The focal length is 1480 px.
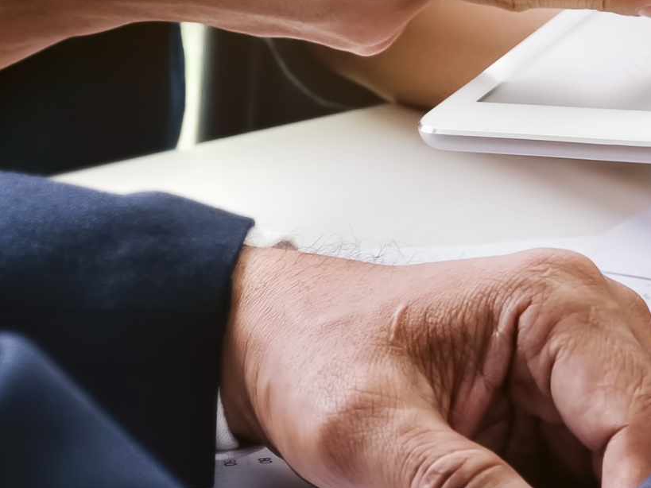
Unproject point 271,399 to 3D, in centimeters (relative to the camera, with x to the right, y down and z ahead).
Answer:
(-2, 6, 59)

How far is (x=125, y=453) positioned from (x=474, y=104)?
595 mm

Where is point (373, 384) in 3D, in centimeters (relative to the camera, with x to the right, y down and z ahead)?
(2, 5, 55)

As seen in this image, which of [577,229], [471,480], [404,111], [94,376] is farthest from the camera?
[404,111]

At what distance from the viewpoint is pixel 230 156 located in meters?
0.95

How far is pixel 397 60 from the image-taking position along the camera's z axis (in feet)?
3.38

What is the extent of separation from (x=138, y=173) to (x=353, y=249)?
19 cm

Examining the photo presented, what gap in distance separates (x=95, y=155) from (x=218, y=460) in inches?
23.8

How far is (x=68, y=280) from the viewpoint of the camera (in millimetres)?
634

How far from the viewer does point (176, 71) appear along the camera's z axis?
1246mm

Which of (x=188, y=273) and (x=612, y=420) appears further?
(x=188, y=273)

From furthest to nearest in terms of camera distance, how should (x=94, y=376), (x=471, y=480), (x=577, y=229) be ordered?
(x=577, y=229), (x=94, y=376), (x=471, y=480)

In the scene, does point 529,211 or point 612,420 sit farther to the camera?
point 529,211

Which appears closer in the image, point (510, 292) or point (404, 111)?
point (510, 292)

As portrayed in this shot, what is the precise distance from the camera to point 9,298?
2.09ft

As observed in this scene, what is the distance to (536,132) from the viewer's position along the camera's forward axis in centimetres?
80

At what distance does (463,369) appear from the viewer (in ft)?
1.85

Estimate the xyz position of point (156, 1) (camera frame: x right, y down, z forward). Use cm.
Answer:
(-8, -12, 76)

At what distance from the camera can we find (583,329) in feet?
1.77

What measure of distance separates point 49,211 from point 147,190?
0.34 feet

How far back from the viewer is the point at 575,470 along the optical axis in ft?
1.80

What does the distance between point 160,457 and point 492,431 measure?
14cm

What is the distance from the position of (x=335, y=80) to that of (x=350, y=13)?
0.61 meters
